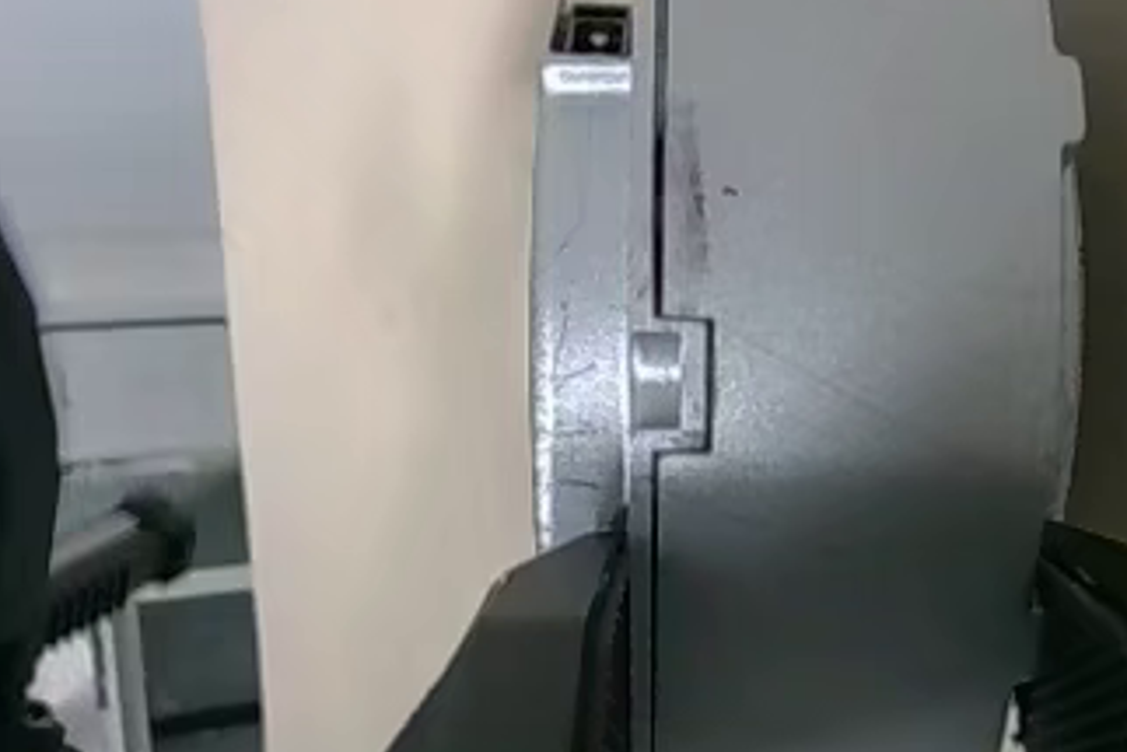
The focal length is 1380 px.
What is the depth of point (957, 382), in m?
0.082
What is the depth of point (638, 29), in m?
0.086
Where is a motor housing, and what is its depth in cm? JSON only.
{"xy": [855, 278], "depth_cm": 8.2}
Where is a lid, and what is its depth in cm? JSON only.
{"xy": [596, 337], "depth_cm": 9.1}
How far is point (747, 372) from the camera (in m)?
0.083
